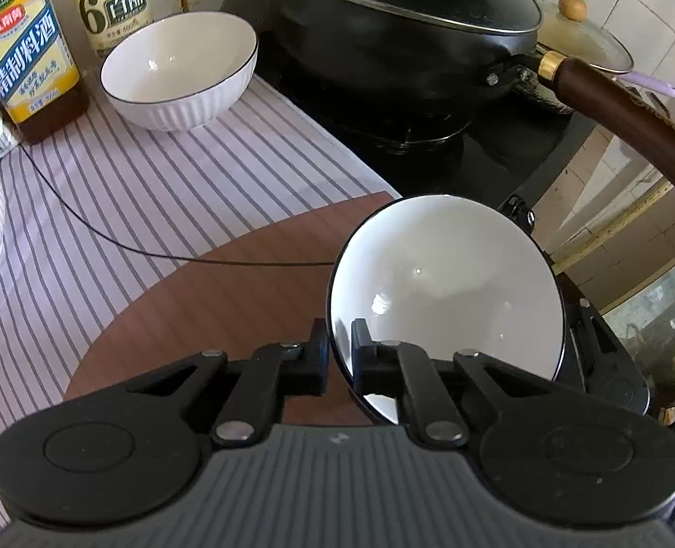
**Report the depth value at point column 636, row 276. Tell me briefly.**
Estimated at 73.2 cm.

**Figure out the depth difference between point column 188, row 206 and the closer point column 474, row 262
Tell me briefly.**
Looks like 2.9 cm.

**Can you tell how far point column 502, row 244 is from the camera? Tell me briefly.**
Roughly 17.3 cm.

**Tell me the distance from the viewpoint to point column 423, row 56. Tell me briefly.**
Roughly 19.3 cm.

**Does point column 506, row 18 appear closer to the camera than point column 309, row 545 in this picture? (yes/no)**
No.

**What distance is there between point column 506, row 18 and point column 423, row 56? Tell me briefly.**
7.4 cm

